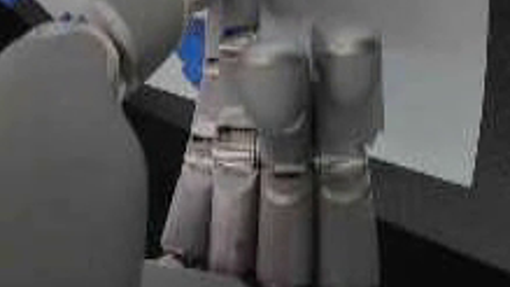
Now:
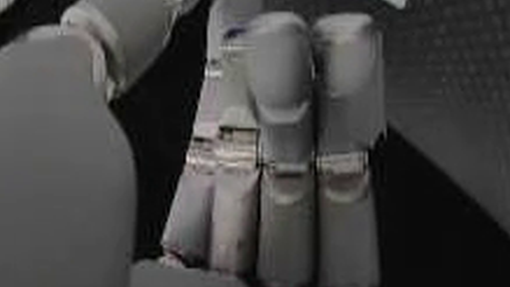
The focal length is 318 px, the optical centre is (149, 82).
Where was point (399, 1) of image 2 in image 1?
[463, 175]
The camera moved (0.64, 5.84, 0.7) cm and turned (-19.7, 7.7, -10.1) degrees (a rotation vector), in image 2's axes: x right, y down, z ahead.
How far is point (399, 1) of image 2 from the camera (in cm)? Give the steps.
Same point in image 1: (463, 175)
Lens distortion: too large to triangulate
Depth by eye ≈ 14.3 cm
